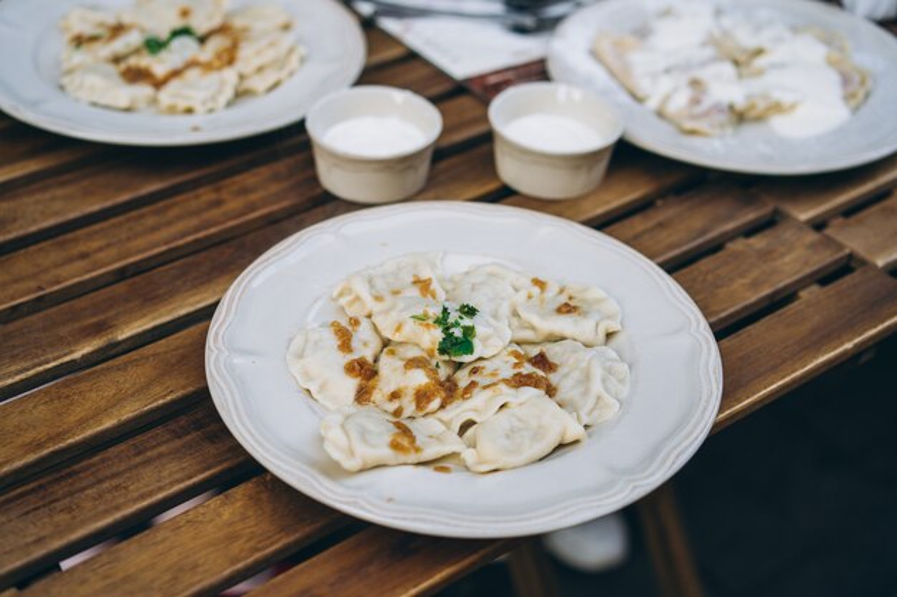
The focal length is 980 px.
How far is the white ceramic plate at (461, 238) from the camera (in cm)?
47.7
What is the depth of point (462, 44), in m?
0.809
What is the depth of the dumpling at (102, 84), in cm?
66.1
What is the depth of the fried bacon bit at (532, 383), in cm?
48.8
